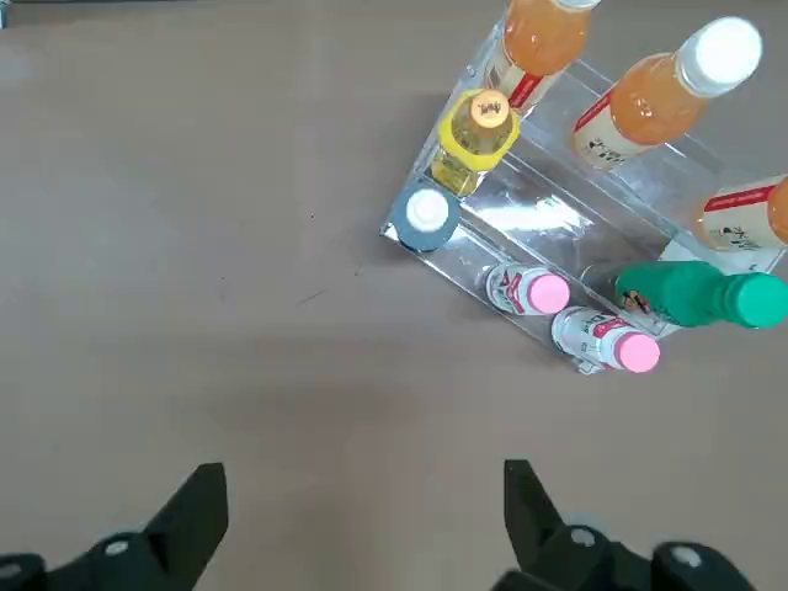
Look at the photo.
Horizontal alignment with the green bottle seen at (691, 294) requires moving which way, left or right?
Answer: For the green bottle seen at (691, 294), it's right.
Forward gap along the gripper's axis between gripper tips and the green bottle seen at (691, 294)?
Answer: The green bottle seen at (691, 294) is 0.282 m ahead.
